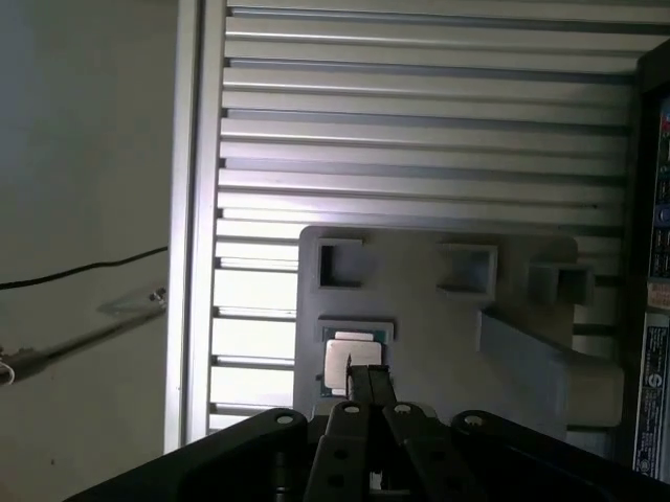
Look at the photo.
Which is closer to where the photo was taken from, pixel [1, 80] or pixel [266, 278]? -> pixel [266, 278]
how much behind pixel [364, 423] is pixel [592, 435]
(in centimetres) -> 22.3
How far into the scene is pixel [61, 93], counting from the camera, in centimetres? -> 117.6
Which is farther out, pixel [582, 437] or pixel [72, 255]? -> pixel [72, 255]
